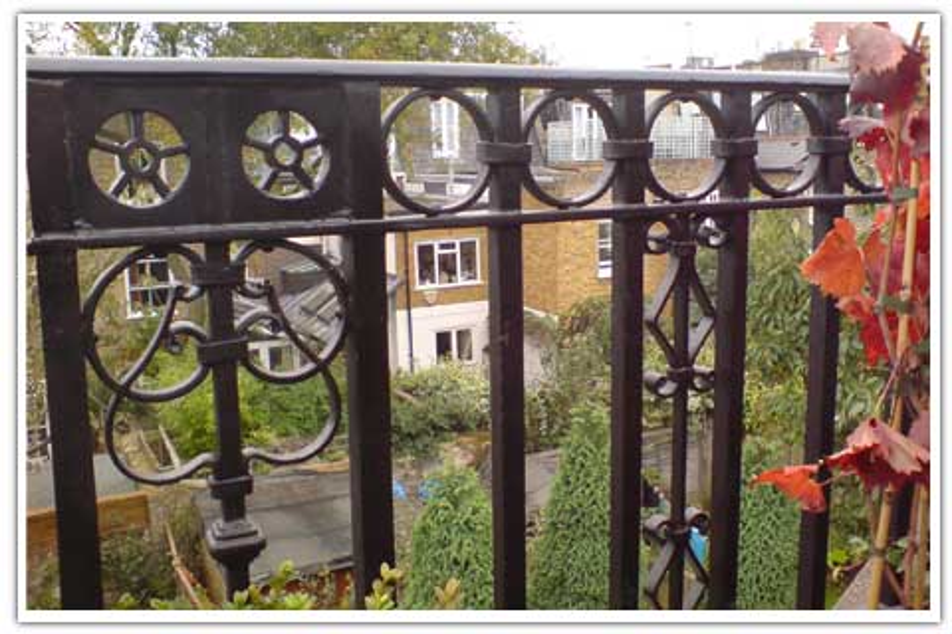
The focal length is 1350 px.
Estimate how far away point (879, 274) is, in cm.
123.3
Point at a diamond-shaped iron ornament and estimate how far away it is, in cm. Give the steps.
Location: (697, 333)
Edges: (671, 395), (681, 242)
Apparent span = √((681 - 671)² + (395 - 242)²) = 153 px
Physical span ≈ 17.0 cm
Distance = focal length × physical span / apparent span = 1350 × 17.0 / 153 = 150.0 cm
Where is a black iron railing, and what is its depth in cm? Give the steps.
Location: (361, 280)
Edges: (34, 238), (837, 333)
Apparent span = √((837 - 34)² + (333 - 238)²) = 809 px
Physical span ≈ 77.0 cm
Distance = focal length × physical span / apparent span = 1350 × 77.0 / 809 = 128.5 cm
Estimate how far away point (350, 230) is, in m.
1.270
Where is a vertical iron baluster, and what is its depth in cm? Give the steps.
Location: (64, 355)
Edges: (40, 82), (84, 609)
Apparent span = √((84 - 40)² + (609 - 82)²) = 529 px
Physical span ≈ 47.3 cm
Distance = focal length × physical span / apparent span = 1350 × 47.3 / 529 = 120.7 cm
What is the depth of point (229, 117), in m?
1.216
